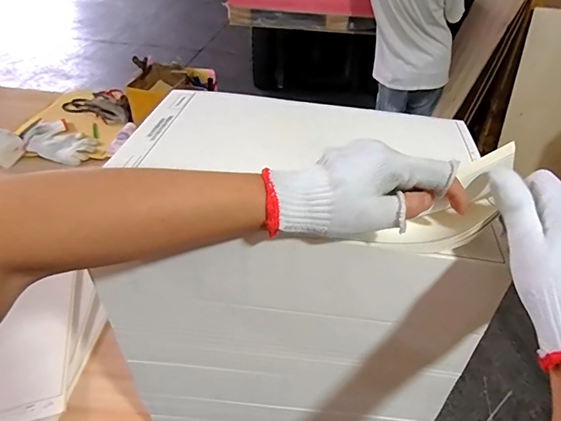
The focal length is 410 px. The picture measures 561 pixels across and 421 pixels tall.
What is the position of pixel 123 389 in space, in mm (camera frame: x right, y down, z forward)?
(-263, 305, 712)

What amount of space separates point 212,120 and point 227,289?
0.726 feet

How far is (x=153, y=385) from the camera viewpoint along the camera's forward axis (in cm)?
52.0

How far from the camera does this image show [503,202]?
0.965 feet

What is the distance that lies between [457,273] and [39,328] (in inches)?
35.91

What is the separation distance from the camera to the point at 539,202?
0.292 meters

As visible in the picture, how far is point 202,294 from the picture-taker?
401 millimetres

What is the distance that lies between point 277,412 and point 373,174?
0.376m

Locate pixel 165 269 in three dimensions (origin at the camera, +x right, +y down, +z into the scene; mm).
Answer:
(-104, 55, 387)

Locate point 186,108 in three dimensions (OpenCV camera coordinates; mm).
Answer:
(-112, -122, 522)

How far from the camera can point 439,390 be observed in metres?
0.446

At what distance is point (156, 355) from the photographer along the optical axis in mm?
478

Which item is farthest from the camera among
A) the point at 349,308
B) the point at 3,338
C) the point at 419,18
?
the point at 419,18

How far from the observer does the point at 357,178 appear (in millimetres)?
300

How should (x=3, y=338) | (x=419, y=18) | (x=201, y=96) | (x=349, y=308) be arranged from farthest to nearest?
(x=419, y=18)
(x=3, y=338)
(x=201, y=96)
(x=349, y=308)

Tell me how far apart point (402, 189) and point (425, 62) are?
6.492ft

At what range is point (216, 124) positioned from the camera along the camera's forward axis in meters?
0.515

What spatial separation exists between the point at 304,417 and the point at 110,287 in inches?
11.83

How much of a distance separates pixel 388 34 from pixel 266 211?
6.720ft

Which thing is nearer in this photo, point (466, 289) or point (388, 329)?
point (466, 289)

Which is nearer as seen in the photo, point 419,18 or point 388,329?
point 388,329

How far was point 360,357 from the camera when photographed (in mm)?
426

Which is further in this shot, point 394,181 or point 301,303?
point 301,303
